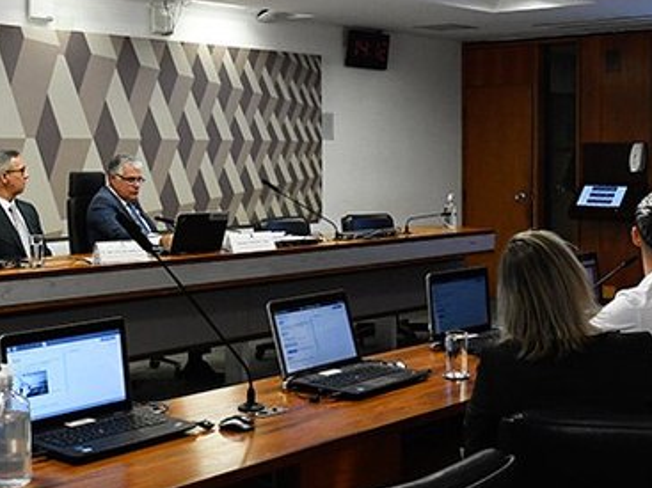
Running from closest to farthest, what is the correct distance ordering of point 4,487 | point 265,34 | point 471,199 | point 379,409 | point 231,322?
point 4,487 < point 379,409 < point 231,322 < point 265,34 < point 471,199

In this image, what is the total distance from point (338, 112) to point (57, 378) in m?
7.00

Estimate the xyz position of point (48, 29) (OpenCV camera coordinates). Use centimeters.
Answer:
(-186, -145, 728)

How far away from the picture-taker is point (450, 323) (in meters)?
4.01

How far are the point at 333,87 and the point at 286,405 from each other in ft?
22.0

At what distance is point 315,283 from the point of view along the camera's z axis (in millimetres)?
6485

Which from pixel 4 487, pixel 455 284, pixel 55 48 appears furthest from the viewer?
pixel 55 48

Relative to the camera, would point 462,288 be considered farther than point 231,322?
No

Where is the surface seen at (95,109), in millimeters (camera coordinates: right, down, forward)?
(-1605, -944, 7522)

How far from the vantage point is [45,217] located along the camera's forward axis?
726cm

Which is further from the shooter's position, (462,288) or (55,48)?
(55,48)

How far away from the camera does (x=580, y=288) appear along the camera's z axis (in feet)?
8.05

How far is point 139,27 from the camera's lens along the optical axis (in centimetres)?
781

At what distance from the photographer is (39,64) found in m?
7.23

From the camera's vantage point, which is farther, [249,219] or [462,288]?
[249,219]

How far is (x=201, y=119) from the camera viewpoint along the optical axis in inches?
323

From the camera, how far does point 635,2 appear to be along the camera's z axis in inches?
310

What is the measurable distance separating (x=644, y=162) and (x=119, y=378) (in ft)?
24.8

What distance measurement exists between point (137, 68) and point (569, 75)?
14.7 ft

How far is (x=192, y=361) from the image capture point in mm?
6433

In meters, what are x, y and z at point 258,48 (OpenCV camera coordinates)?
(-0.54, -1.59, 8.67)

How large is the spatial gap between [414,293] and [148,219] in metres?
1.84

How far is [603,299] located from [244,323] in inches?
80.1
